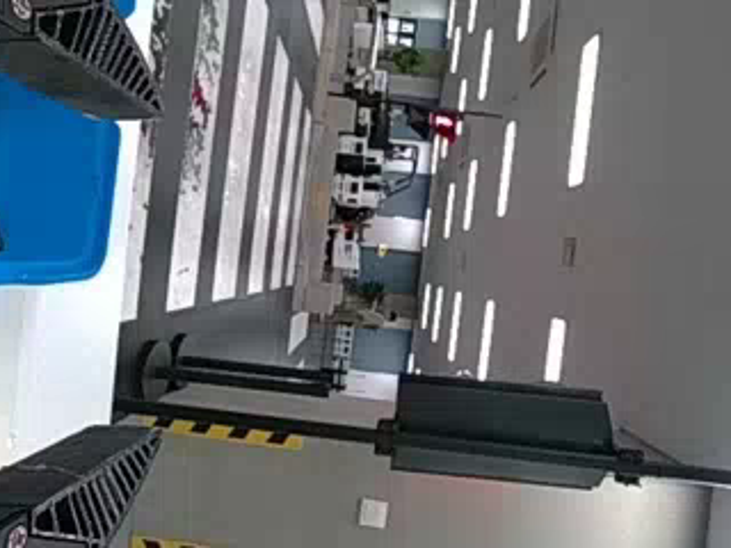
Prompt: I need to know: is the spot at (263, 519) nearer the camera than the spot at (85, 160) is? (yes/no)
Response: No.

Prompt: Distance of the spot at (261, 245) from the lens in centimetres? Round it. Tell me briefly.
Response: 433 cm or so.

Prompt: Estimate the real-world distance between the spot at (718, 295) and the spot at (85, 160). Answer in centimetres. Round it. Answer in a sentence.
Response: They're about 278 cm apart.

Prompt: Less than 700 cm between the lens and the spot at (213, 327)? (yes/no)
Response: Yes.

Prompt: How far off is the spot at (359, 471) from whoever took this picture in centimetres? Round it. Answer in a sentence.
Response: It's roughly 226 cm from the lens.

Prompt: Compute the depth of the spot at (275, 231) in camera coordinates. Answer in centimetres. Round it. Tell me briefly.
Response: Maybe 482 cm.

